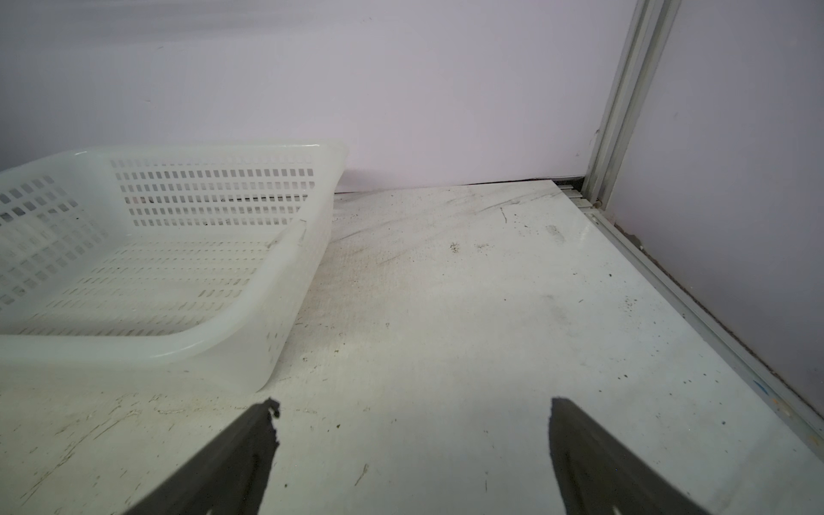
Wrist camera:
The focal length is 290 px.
1. How far sideways must you move the gripper to be aligned with the white perforated basket at (161,247)? Measure in cm. Return JSON. Positive means right.
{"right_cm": -30.8}
2. how far in front of the tool tip is the white perforated basket at (161,247), along the approach
Measure in cm. Return JSON.
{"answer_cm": 25.7}
